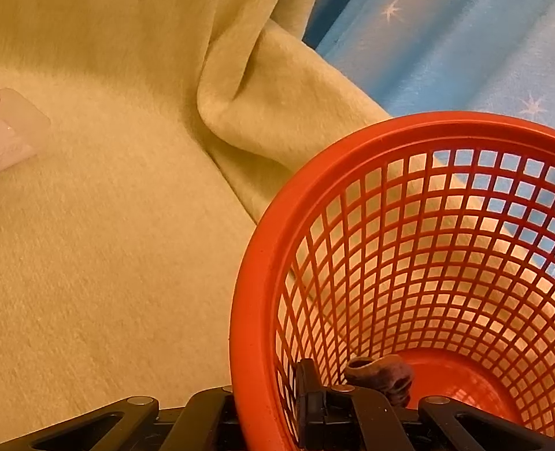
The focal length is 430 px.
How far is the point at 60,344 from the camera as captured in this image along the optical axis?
9.79 inches

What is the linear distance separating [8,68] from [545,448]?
0.52 meters

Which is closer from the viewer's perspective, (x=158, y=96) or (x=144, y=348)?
(x=144, y=348)

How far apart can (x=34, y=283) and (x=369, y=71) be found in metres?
0.39

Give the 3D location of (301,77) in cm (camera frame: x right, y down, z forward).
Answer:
(2.5, -15.6, 43.5)

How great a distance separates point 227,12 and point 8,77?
10.05 inches

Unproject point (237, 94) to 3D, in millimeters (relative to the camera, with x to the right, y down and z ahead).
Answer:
(-46, -151, 481)

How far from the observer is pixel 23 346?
229 mm

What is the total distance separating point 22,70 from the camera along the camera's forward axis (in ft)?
1.31

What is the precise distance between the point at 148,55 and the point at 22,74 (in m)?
0.14

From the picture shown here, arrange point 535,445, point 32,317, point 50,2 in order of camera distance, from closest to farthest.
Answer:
point 535,445
point 32,317
point 50,2

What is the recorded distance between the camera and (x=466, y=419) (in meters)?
0.07

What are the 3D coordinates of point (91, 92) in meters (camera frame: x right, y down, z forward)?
(-0.206, -0.153, 0.438)

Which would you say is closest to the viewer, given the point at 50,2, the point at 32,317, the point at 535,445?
the point at 535,445

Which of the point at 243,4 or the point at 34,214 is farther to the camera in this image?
the point at 243,4

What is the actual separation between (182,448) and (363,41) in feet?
1.54

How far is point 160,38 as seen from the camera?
1.465 ft

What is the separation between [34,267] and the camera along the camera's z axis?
283mm

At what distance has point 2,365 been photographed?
0.21 metres

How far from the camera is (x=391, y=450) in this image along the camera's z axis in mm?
67

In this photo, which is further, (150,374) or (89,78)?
(89,78)

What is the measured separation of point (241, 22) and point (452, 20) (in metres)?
0.23

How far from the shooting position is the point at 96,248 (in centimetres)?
33.5
